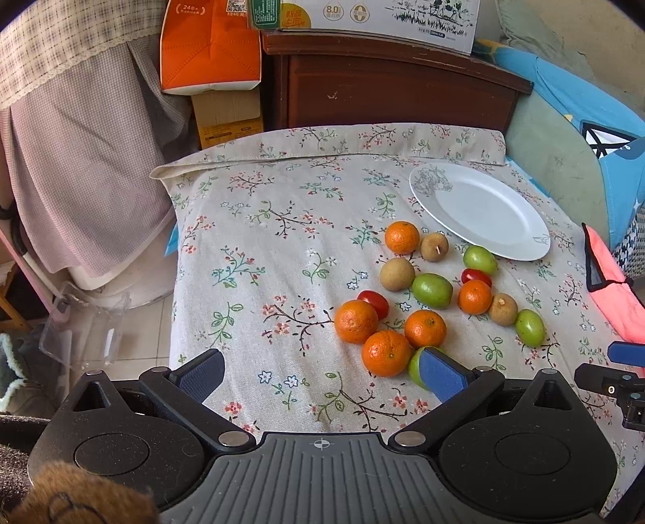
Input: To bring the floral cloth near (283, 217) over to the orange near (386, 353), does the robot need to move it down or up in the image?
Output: down
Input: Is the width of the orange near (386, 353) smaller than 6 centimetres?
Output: yes
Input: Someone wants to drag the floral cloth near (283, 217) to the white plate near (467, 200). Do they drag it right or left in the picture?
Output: right
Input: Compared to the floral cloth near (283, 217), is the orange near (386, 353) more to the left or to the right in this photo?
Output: right
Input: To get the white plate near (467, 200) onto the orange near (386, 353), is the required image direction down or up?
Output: down
